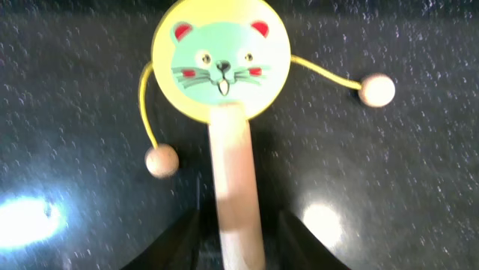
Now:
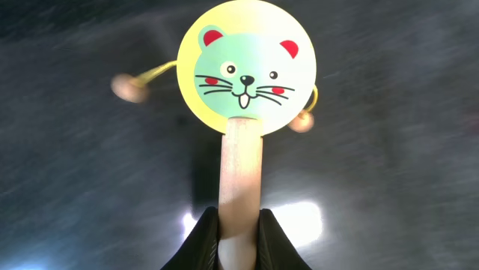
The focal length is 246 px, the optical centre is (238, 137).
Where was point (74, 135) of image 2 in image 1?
[465, 237]
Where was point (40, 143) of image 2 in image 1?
[403, 237]
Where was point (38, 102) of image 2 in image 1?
[414, 161]
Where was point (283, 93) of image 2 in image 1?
moved
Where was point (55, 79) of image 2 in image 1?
[453, 125]
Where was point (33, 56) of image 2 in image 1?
[422, 73]
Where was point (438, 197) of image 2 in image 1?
out of view
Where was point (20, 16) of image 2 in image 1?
out of view
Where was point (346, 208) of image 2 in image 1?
out of view
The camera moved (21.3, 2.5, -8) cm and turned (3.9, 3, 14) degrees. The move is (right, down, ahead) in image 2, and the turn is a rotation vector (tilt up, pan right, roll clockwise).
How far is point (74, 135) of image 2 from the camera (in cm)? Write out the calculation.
Same point in image 1: (465, 237)
Lens distortion: small
With the camera's turn undone = (465, 237) rotated by (-3.9, -3, -14) degrees = (465, 196)
Shift in x = 465 - 74 = 391 px
Pixels from centre = 465 - 238 = 227 px
Depth = (focal length * move right - pixels from centre * move ahead) / shift = (246 * 21.3 - 227 * (-8)) / 391 = (5239.8 - (-1816)) / 391 = 7055.8 / 391 = 18.0 cm
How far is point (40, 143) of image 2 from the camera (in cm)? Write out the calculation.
Same point in image 1: (403, 237)
Lens distortion: small
With the camera's turn undone = (403, 237) rotated by (-3.9, -3, -14) degrees = (409, 211)
Shift in x = 409 - 40 = 369 px
Pixels from centre = 409 - 238 = 171 px
Depth = (focal length * move right - pixels from centre * move ahead) / shift = (246 * 21.3 - 171 * (-8)) / 369 = (5239.8 - (-1368)) / 369 = 6607.8 / 369 = 17.9 cm
